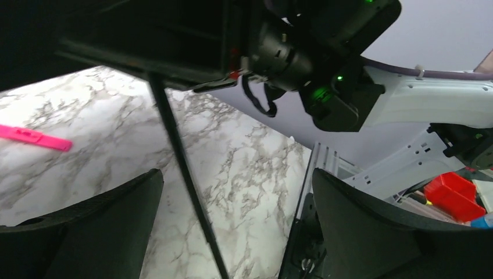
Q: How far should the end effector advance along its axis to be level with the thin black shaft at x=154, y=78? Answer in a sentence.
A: Moving straight along its axis, the tool tip reaches the level of the thin black shaft at x=154, y=78 after 4.5 cm.
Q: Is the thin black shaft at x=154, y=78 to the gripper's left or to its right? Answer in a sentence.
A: To bring the tool in line with the thin black shaft at x=154, y=78, nudge it left.
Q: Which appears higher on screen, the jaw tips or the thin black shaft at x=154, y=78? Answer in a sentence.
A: The thin black shaft at x=154, y=78 is higher in the frame.
